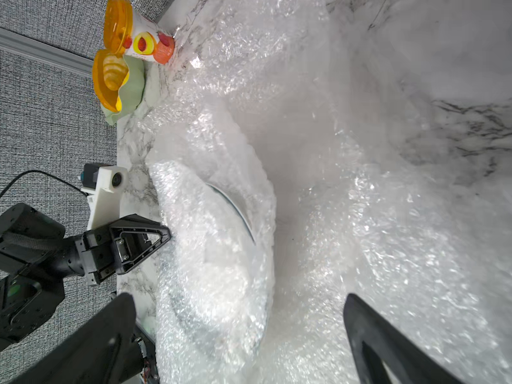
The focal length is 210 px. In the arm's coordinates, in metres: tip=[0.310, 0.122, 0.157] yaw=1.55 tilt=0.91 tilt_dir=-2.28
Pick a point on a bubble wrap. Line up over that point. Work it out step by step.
Bubble wrap: at (395, 236)
Where the gripper would land: (352, 254)
Gap right in the image ≈ 0.034 m
Gap up in the image ≈ 0.019 m
Image right, in the arm's axes = (cos(yaw), sin(yaw)) = (cos(1.55), sin(1.55)) = (0.021, 1.000)
Image up, in the arm's axes = (-sin(yaw), cos(yaw)) = (-1.000, 0.021)
Move = gap right * image right + gap up * image up = 0.034 * (0.021, 1.000) + 0.019 * (-1.000, 0.021) = (-0.018, 0.034) m
Goal = tip + move = (0.310, 0.122) + (-0.018, 0.034) = (0.292, 0.156) m
Distance to move = sqrt((-0.018)^2 + 0.034^2) = 0.038 m
Already lined up (within 0.02 m)? 0.038 >= 0.02, so no
